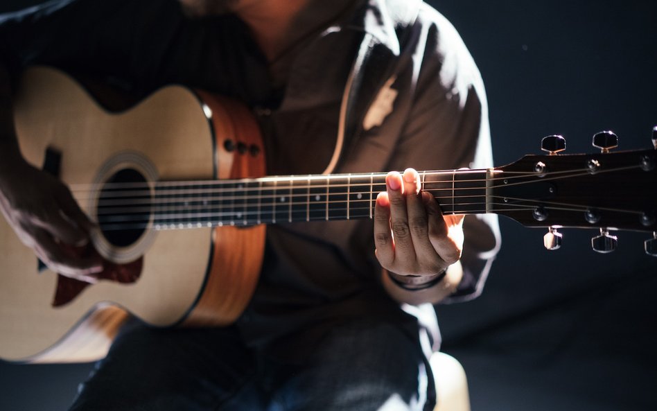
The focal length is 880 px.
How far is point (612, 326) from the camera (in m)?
1.291
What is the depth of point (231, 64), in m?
1.214
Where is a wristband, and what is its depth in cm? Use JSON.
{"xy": [415, 285], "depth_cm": 105.9}
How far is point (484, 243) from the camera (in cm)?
107.0
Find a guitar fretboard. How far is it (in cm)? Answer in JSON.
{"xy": [281, 200], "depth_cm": 102.2}
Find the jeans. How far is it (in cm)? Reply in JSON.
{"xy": [258, 373], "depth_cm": 111.7}
